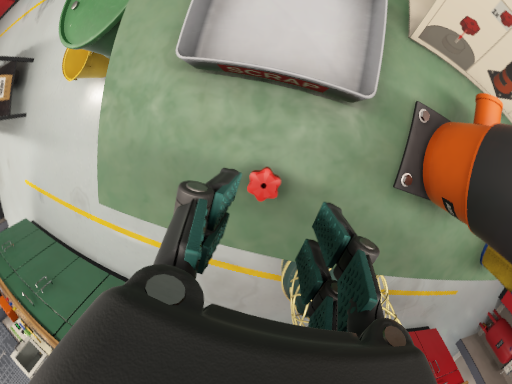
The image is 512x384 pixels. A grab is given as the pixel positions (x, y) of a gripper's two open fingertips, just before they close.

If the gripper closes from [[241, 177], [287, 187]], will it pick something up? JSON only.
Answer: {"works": true}

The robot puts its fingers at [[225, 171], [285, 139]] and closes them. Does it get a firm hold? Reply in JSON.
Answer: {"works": false, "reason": "misses"}

